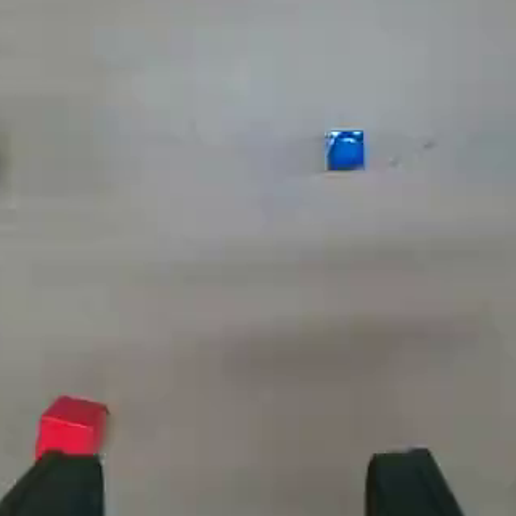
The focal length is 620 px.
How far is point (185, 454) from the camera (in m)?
0.625
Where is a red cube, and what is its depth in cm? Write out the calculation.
Location: (71, 428)
Edge pixels: (39, 425), (102, 434)
Size in pixels = sqrt((102 - 39)^2 + (434 - 425)^2) = 64 px
Physical size ≈ 5.8 cm
Depth = focal length * physical size / size in pixels = 620 * 5.8 / 64 = 56.2 cm
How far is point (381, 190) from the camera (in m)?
0.577
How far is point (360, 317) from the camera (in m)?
0.598
